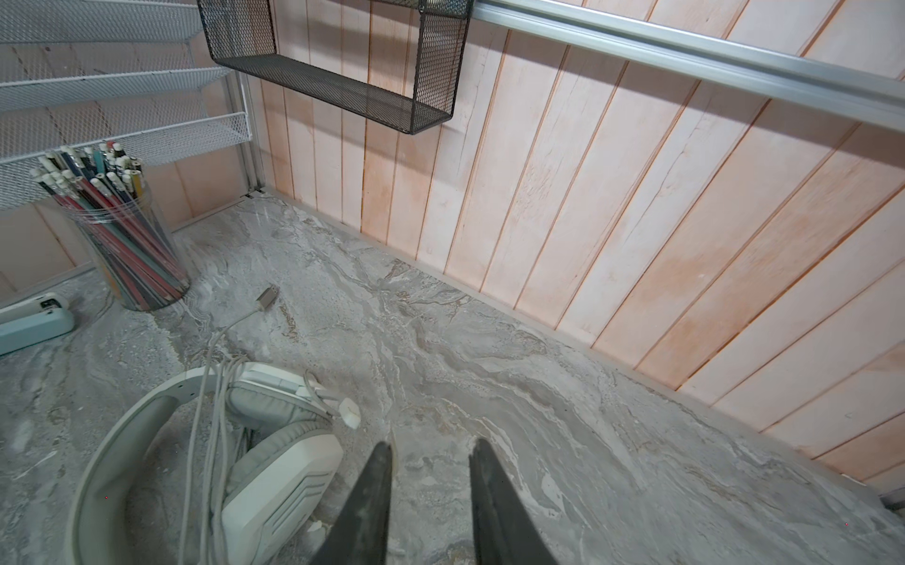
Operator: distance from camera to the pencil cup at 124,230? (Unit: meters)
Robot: Roughly 0.372 meters.
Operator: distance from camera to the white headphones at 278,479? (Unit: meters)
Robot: Roughly 0.237 meters.
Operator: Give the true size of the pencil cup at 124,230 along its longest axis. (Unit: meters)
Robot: Best guess, 0.145 meters.
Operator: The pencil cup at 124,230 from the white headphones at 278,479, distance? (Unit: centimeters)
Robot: Around 34.0 centimeters, point to point.
